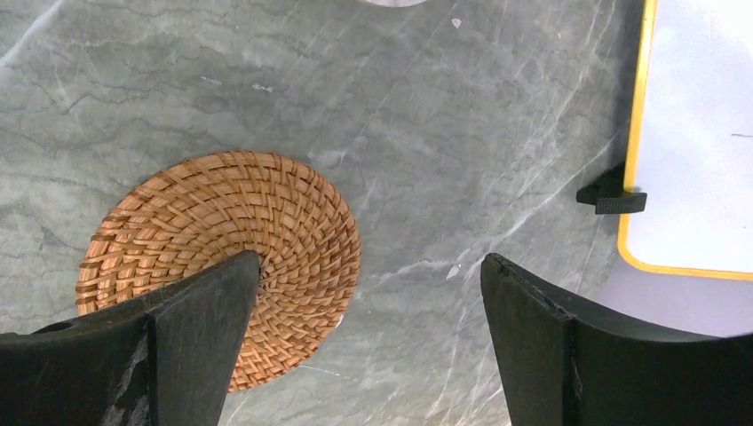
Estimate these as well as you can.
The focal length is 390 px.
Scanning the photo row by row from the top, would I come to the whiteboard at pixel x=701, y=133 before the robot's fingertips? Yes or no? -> yes
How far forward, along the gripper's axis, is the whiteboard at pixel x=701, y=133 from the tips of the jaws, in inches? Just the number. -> 4.0
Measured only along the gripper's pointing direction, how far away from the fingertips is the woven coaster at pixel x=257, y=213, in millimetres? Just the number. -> 12
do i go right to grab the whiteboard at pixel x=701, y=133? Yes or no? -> yes
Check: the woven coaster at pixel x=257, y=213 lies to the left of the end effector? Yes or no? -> yes
